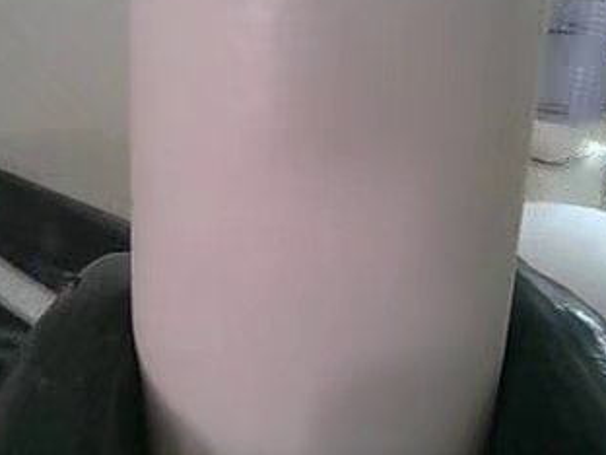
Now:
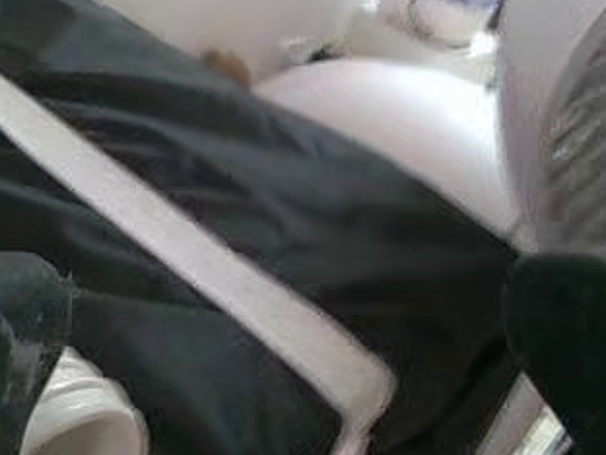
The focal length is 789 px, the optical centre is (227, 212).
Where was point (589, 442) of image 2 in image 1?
on the gripper
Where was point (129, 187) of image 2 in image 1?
out of view
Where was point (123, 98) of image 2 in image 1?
hidden
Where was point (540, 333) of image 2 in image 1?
on the gripper
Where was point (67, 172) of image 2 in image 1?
out of view
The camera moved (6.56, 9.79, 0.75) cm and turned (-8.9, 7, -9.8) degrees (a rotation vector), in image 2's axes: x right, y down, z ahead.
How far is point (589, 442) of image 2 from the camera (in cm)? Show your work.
Match in image 1: it moves with the camera, so can't triangulate
Depth by eye ≈ 8.2 cm
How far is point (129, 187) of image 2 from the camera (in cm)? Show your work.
Match in image 1: out of view, so can't triangulate
Depth by eye ≈ 29.7 cm
